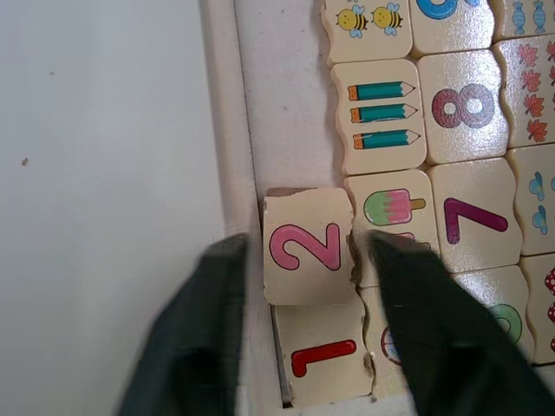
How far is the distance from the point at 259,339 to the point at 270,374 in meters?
0.012

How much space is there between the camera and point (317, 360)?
106 mm

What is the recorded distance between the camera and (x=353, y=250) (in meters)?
0.106

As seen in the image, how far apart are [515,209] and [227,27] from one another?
11.1 cm

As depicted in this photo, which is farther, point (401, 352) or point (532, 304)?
point (532, 304)

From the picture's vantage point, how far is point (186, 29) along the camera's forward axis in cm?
10.8

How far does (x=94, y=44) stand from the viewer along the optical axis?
4.17 inches

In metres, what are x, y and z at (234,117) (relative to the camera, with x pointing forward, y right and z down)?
(0.108, -0.014, -0.028)

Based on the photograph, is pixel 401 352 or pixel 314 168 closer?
pixel 401 352

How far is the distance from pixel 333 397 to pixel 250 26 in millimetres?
121

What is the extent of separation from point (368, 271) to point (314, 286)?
19 millimetres

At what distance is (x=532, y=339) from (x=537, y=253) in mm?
29

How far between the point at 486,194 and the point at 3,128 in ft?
0.507

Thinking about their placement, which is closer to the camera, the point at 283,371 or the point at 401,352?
the point at 401,352

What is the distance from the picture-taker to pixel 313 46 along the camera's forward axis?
0.356 ft

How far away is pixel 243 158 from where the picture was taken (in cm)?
10.7

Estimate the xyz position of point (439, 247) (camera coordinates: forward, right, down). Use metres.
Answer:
(0.109, 0.052, 0.013)

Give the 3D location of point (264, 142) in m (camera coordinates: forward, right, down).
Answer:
(0.108, -0.004, -0.021)

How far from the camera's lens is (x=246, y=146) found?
107mm

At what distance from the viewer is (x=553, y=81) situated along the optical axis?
0.112m

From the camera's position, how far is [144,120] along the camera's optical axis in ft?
0.351
